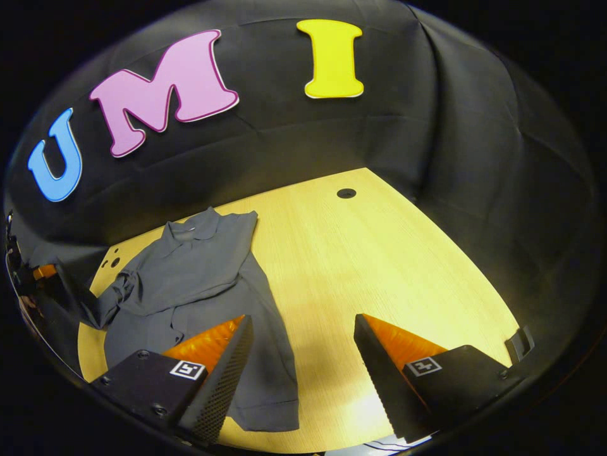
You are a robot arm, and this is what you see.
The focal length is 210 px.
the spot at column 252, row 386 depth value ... 7.4 inches.
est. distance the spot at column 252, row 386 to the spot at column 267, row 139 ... 23.0 inches.
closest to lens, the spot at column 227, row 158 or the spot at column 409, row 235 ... The spot at column 409, row 235.
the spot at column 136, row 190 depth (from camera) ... 17.4 inches.
